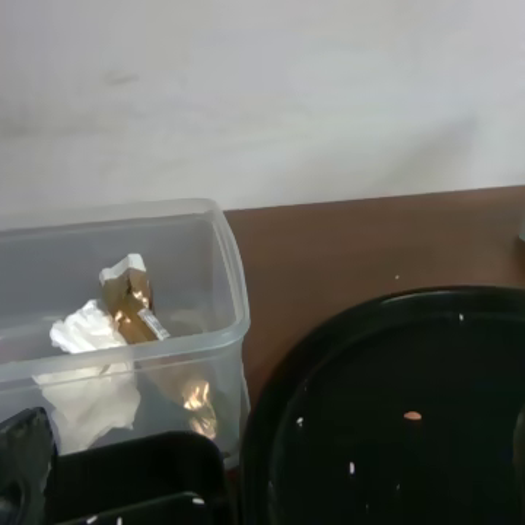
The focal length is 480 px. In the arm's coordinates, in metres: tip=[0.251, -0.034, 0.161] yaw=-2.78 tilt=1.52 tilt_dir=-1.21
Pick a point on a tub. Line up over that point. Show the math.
Tub: at (24, 305)
Going straight down, the gripper lands: below the image
Offset right in the image ~ -0.216 m
Offset up in the image ~ 0.257 m
Image right, in the arm's axes = (cos(yaw), sin(yaw)) = (cos(-2.78), sin(-2.78)) = (-0.935, -0.354)
Image up, in the arm's axes = (-sin(yaw), cos(yaw)) = (0.354, -0.935)
Move = offset right * image right + offset up * image up = -0.216 * (-0.935, -0.354) + 0.257 * (0.354, -0.935) = (0.293, -0.164) m
Target = tip + move = (0.251, -0.034) + (0.293, -0.164) = (0.544, -0.198) m
Length of the move = sqrt(0.293**2 + (-0.164)**2) = 0.336 m
Lined up before moving (within 0.02 m)? 0.336 >= 0.02, so no
